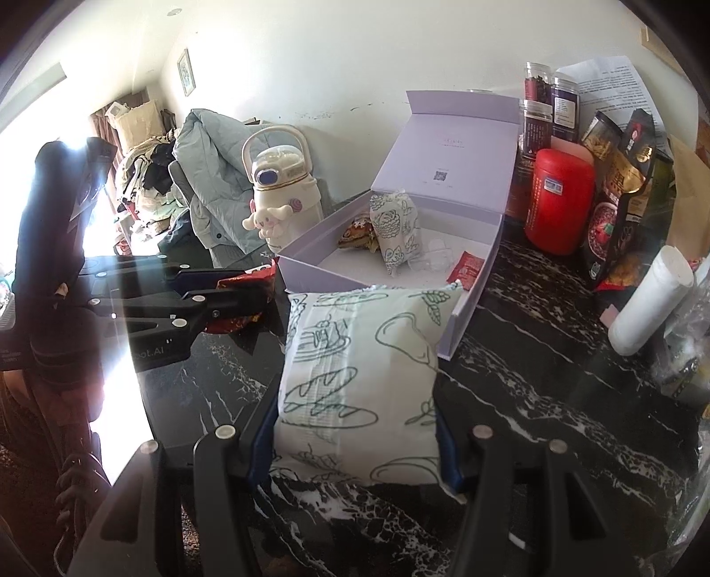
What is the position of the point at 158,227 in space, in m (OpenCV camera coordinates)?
(-1.541, -0.633, 1.702)

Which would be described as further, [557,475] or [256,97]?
[256,97]

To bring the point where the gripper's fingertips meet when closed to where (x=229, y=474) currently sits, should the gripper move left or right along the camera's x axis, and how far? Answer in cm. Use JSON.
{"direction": "left", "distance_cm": 3.5}

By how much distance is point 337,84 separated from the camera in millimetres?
657

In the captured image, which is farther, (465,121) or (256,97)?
(256,97)

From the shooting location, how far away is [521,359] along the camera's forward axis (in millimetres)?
233

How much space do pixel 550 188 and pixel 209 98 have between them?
6.327ft

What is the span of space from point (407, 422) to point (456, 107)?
0.555 metres

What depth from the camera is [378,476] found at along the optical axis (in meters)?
0.076

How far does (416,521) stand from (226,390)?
0.219 meters

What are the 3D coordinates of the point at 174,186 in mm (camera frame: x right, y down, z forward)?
(-1366, -930, 1612)

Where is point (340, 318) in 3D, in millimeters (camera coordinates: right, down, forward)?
(-4, 4, 101)

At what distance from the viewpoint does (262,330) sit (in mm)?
313

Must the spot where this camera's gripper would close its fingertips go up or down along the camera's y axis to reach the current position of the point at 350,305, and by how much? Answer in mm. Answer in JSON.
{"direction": "up", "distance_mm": 37}

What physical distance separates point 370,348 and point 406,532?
0.162 metres

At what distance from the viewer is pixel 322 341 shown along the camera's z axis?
0.315ft

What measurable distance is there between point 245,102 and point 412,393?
1.515 m

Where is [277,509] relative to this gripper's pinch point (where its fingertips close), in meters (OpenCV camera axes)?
(-0.061, 0.124, 0.038)

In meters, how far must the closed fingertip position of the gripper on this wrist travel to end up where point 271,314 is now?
0.228

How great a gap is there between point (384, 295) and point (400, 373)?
0.112 feet

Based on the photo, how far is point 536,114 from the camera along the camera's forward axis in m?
0.274

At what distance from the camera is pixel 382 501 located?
16.6 cm

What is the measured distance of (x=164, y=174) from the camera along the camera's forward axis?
1604mm

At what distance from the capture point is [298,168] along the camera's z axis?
0.330 m

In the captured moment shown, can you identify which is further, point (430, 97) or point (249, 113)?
point (249, 113)

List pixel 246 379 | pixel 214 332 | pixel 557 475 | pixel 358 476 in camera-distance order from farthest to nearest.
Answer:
pixel 246 379, pixel 214 332, pixel 358 476, pixel 557 475

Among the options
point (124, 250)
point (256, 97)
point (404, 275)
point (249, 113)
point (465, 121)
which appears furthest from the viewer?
point (124, 250)
